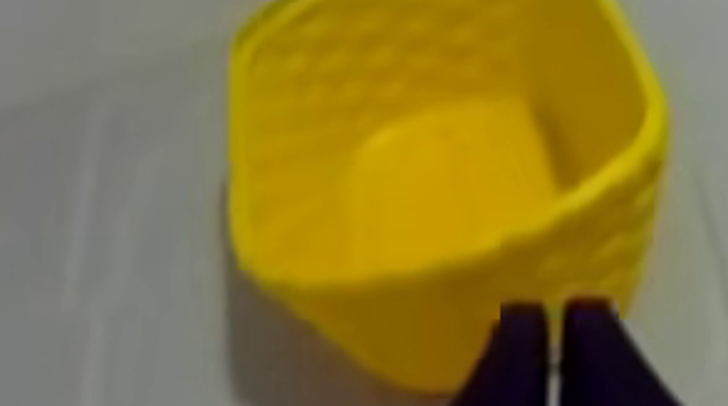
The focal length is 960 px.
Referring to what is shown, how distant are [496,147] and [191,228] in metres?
0.199

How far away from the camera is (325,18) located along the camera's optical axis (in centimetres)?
52.3

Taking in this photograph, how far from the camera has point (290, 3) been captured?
1.678 ft

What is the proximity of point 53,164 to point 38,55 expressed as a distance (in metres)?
0.093

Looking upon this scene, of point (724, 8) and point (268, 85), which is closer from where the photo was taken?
point (268, 85)

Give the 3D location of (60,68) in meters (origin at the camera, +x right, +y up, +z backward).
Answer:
(-0.245, 0.104, -0.733)

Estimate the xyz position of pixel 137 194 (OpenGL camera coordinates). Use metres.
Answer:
(-0.155, 0.005, -0.643)

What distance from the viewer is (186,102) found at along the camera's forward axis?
69.9 centimetres

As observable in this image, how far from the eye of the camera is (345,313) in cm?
39.5

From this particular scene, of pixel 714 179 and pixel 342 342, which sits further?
pixel 714 179

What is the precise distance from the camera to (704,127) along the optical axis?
533mm

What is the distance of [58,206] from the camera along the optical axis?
66.0 cm

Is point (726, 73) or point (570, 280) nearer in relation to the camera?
point (570, 280)

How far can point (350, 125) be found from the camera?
22.11 inches

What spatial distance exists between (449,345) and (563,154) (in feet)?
0.543

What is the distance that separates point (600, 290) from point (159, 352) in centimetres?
25.9

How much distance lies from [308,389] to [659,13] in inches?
13.60

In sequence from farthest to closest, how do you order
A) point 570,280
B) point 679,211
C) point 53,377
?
point 53,377 → point 679,211 → point 570,280

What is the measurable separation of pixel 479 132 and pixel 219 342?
19.4 centimetres

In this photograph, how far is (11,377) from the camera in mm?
560

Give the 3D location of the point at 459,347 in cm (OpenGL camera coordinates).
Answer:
(4.0, -6.3, -41.0)

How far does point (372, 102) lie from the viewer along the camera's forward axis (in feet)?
1.855

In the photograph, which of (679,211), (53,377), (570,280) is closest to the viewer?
(570,280)
